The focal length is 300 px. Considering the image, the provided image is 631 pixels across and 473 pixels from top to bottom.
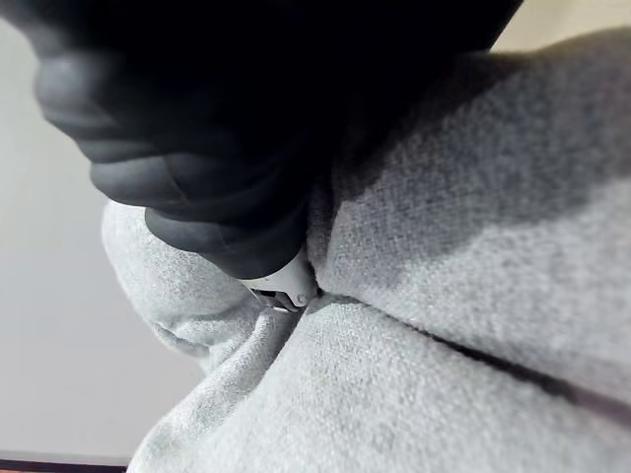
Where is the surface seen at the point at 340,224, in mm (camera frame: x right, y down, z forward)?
(7, -5, 67)

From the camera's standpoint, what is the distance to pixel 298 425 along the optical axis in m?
0.07

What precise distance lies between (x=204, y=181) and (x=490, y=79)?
0.05m

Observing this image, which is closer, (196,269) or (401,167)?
(401,167)

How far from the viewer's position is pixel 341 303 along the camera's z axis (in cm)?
7.9

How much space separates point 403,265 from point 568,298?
27 mm

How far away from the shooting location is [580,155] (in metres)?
0.04

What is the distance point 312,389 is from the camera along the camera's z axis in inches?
2.77

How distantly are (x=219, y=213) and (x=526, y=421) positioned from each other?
6.9 cm

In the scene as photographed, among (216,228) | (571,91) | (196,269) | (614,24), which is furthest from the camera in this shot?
(614,24)

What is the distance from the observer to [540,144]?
4.7 centimetres

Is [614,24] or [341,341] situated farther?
[614,24]

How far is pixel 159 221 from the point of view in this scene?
0.07 meters

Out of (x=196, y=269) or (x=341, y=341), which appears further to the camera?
(x=196, y=269)

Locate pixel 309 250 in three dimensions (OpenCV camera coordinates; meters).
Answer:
(0.000, 0.001, 0.077)

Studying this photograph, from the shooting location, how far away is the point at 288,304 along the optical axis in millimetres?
97

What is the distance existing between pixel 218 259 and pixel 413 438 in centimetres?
5.6

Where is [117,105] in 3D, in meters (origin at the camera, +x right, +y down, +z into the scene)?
(-0.028, -0.021, 0.043)

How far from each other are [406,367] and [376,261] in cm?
2.3

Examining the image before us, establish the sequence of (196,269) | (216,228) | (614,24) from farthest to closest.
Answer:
(614,24)
(196,269)
(216,228)

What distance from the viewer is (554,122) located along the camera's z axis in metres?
0.05

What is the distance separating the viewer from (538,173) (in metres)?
0.05

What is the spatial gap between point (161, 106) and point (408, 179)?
4.6 cm
